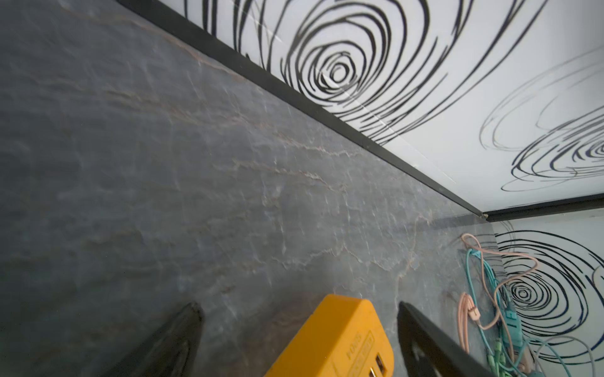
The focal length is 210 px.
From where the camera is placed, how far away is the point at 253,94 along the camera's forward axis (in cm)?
15.3

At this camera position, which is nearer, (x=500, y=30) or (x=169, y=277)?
(x=169, y=277)

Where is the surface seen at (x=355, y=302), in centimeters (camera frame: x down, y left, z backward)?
(6.4, -3.4, -13.0)

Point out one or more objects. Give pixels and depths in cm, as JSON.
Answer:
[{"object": "orange strip", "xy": [333, 339], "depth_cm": 11.0}]

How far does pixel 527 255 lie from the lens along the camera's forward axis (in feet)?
1.963

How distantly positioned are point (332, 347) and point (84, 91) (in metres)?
0.158

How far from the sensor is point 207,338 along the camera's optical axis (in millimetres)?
98

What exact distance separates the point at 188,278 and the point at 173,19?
0.159 m

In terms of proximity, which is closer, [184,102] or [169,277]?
[169,277]

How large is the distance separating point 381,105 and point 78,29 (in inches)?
10.04

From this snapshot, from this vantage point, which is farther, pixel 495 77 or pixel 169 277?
pixel 495 77

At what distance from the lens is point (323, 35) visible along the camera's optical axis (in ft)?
0.590

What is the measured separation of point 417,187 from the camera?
1.043 feet

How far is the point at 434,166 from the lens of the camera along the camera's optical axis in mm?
390

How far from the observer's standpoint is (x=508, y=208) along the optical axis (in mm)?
641

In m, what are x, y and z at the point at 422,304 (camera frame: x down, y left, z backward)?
(0.121, -0.140, -0.241)

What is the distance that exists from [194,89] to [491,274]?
61.6cm

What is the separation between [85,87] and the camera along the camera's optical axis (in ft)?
0.301
